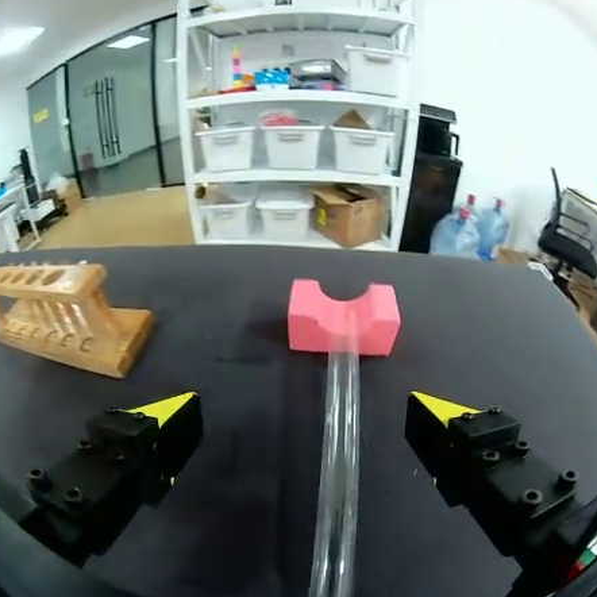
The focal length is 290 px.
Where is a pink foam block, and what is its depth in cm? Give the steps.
Pixel: (320, 319)
Opposite edges: (288, 314), (399, 321)
Size in the image = √((399 − 288)² + (321 − 314)²) = 111 px
Real size ≈ 7.9 cm
Depth = focal length × real size / size in the image = 290 × 7.9 / 111 = 20.6 cm
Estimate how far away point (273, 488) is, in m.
0.135
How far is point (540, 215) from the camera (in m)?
1.757
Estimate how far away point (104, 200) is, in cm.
289.0
